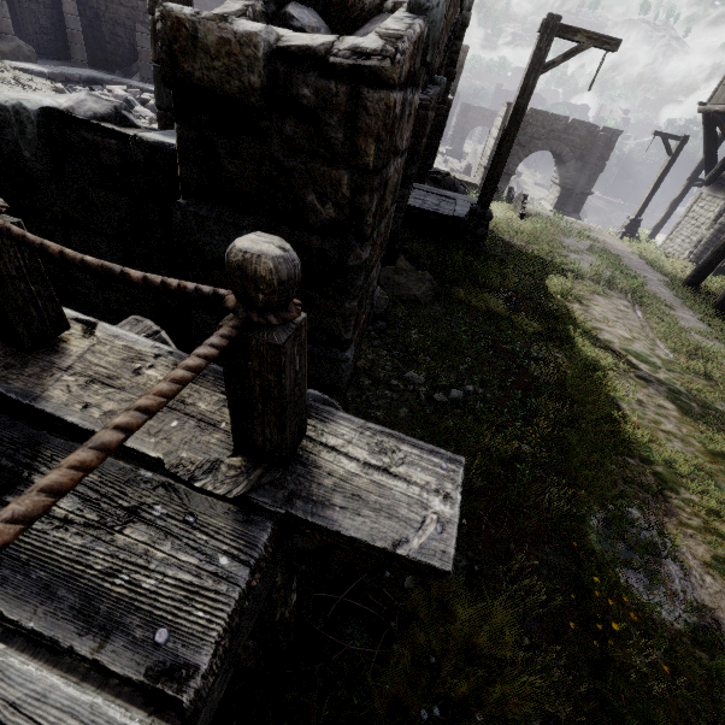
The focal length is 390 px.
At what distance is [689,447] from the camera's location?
16.4 feet

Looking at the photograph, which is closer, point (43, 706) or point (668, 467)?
point (43, 706)

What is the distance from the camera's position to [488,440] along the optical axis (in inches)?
175

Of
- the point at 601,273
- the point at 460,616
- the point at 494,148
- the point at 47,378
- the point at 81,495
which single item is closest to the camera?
the point at 81,495

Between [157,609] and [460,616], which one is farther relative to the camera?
[460,616]

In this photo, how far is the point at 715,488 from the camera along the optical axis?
4353mm

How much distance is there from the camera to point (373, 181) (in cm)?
242

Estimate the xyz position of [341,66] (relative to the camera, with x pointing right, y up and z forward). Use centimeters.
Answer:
(-12, 162, 212)

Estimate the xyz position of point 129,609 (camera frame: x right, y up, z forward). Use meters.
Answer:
(-0.62, -0.66, 1.01)

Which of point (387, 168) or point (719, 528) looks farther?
point (719, 528)

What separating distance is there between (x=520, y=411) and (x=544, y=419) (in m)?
0.32

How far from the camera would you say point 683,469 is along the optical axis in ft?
14.6

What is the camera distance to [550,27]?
7.42m

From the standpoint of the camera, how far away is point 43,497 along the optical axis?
616 millimetres

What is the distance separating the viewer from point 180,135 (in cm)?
247

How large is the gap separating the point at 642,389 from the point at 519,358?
6.14 feet

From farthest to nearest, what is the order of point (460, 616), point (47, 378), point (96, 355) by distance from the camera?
point (460, 616) > point (96, 355) > point (47, 378)

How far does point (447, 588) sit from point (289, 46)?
3814 millimetres

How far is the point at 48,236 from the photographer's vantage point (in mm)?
3532

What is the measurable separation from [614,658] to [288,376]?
333cm

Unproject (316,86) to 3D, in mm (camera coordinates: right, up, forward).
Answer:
(-264, 1563, 2191)

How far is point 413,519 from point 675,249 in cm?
2387

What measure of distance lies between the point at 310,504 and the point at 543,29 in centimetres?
990
